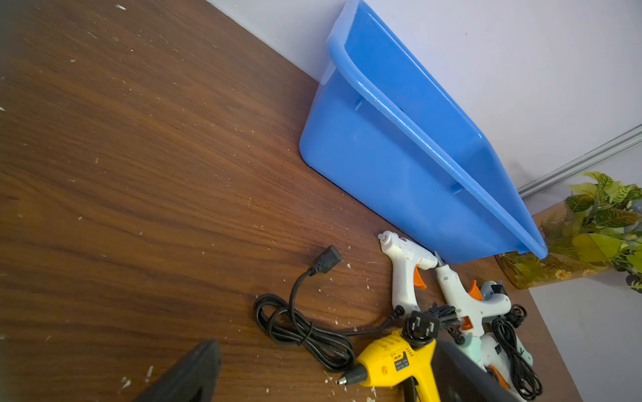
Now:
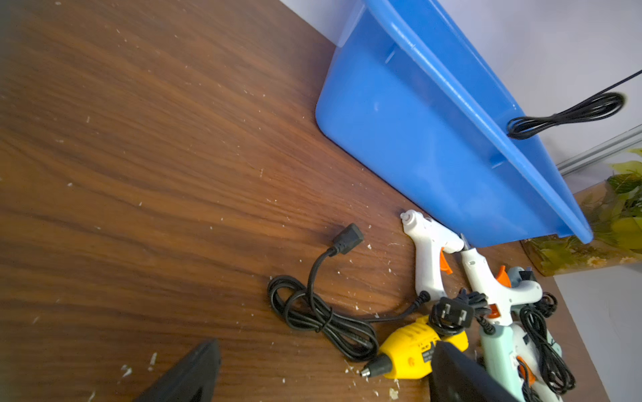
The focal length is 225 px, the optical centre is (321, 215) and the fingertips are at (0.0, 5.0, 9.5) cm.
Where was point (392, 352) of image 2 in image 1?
[367, 362]
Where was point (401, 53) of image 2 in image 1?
[368, 104]
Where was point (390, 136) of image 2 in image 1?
[365, 167]
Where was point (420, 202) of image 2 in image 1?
[397, 223]
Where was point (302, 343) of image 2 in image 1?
[284, 356]
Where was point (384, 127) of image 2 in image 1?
[359, 159]
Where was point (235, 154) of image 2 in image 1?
[226, 185]
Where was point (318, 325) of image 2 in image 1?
[299, 338]
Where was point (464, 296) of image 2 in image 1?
[435, 310]
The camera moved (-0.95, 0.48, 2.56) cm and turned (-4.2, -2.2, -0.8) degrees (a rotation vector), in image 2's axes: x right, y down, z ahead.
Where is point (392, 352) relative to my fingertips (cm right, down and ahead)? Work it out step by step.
In image 1: (367, 362)
Lens distortion: small
Corrected for the turn = (367, 362) rotated by (4.2, 2.2, 0.8) degrees = (372, 341)
Shift in x = 372 - 392 = -20 px
Pixels from centre = 372 - 321 = 51 px
Depth = (focal length · move right - pixels from centre · move ahead) / shift = (225 · (-0.95) - 51 · 2.56) / (-20) = (-213.75 - 130.56) / (-20) = -344.31 / (-20) = 17.2 cm
Right of the camera ≈ 5.4 cm
Down from the camera ≈ 9.7 cm
From the fingertips = (right, down, depth) - fingertips = (5.4, 9.7, 17.2) - (0.0, 5.0, 9.5) = (5.4, 4.7, 7.7) cm
Between the fingers? no
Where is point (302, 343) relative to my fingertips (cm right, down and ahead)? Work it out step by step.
In image 1: (284, 356)
Lens distortion: small, but non-square pixels can throw off triangulation
Depth ≈ 16.3 cm
Right of the camera ≈ -1.4 cm
Down from the camera ≈ 8.6 cm
From the fingertips = (right, down, depth) - fingertips = (-1.4, 8.6, 16.3) - (0.0, 5.0, 9.5) = (-1.4, 3.6, 6.8) cm
Between the fingers? no
